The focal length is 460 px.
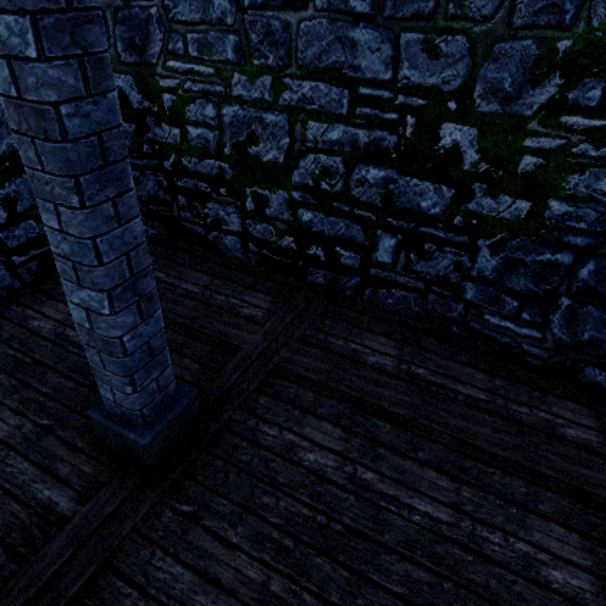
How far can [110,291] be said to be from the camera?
240 centimetres

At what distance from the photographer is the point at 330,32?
12.0 feet

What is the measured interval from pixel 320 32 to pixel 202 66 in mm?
1289

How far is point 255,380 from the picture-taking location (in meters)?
3.86

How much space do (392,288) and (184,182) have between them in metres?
2.63

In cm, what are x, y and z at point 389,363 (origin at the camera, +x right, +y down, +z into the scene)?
(77, 54, 411)

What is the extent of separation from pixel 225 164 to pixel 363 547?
3.77 m

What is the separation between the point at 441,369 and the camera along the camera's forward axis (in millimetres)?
4066

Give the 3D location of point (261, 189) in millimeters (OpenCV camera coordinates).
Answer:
(-433, -1176, 4769)

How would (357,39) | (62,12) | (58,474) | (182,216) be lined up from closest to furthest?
(62,12) < (58,474) < (357,39) < (182,216)

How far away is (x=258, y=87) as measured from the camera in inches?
165

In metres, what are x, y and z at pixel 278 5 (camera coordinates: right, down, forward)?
(-0.20, -2.41, 3.74)

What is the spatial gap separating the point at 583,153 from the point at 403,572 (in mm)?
3014

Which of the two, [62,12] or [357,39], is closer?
[62,12]

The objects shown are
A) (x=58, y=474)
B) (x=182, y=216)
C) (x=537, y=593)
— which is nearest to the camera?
(x=537, y=593)

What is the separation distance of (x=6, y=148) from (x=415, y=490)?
4691mm

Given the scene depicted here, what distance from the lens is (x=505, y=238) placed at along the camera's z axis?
3.81m

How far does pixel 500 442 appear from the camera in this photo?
11.2 ft

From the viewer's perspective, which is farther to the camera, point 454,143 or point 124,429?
point 454,143

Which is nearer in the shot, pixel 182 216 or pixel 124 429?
pixel 124 429

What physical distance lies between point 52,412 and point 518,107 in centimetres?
415

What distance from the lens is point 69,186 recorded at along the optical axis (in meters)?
2.05

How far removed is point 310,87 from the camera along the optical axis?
13.0 ft
